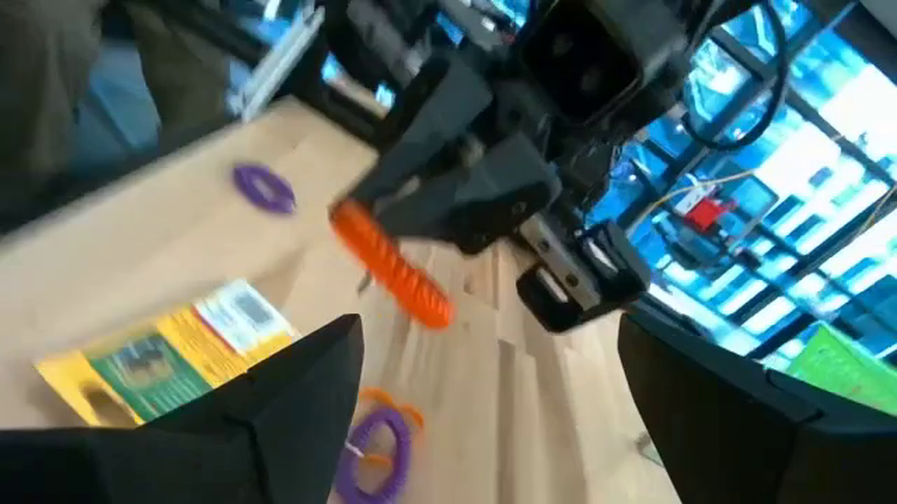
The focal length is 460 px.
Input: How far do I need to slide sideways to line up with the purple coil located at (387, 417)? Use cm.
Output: Close to 5.4 cm left.
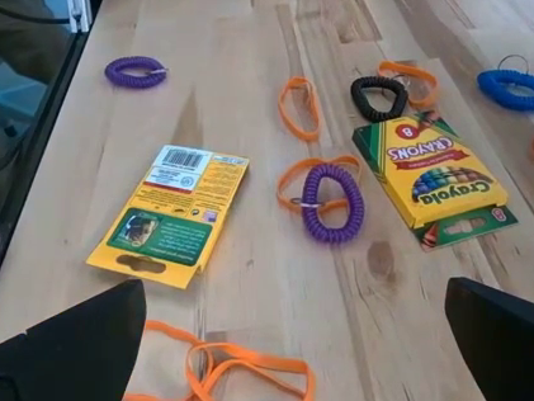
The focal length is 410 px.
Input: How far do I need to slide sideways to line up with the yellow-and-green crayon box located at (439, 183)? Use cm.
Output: Close to 10.9 cm right.
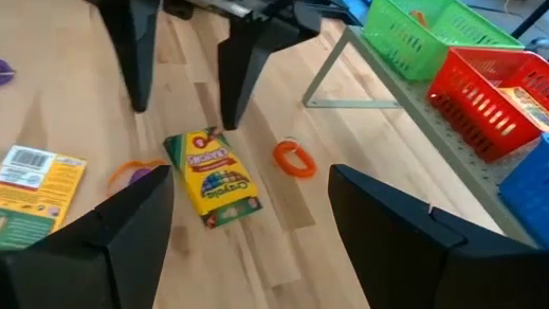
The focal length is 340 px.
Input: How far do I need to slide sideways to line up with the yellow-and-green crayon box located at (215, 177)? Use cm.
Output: Close to 2.4 cm left.
